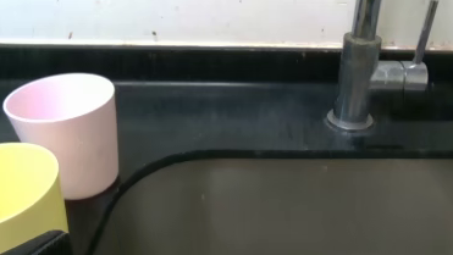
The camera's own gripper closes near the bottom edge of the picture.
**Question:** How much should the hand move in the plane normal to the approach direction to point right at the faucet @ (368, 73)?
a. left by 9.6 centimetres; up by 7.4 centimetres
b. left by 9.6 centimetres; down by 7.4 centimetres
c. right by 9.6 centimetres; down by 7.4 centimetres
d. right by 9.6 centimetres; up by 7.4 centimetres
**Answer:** c. right by 9.6 centimetres; down by 7.4 centimetres

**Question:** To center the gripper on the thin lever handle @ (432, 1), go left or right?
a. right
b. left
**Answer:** a. right

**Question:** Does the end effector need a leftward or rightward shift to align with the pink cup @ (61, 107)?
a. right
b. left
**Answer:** b. left

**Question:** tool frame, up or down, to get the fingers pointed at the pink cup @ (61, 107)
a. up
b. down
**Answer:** b. down

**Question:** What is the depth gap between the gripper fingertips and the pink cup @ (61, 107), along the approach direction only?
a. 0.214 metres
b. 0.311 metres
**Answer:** a. 0.214 metres

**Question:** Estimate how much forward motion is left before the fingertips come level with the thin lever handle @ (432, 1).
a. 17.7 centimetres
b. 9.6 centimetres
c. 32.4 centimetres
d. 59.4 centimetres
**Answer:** c. 32.4 centimetres

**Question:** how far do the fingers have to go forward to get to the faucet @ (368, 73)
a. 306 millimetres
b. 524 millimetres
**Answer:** a. 306 millimetres

